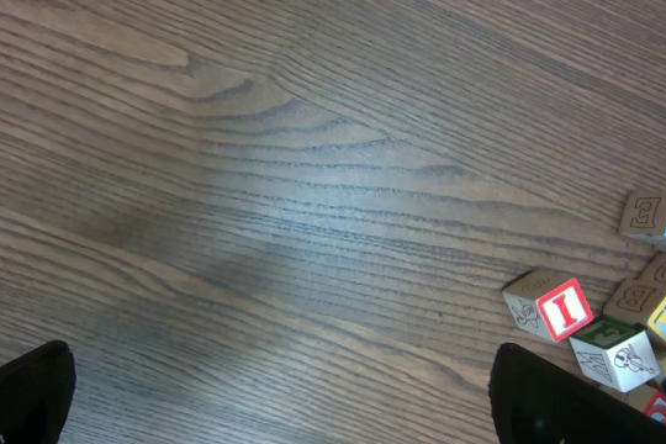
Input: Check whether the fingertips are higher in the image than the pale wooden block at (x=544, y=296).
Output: No.
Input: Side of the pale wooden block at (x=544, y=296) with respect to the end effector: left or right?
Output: That's right.
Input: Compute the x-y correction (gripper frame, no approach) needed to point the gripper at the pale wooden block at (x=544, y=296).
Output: You'd move 15.9 cm right and 7.0 cm down.
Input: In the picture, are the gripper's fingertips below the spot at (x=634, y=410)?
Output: No.
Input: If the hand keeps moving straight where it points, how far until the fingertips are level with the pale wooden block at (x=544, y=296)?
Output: 12.2 cm forward.
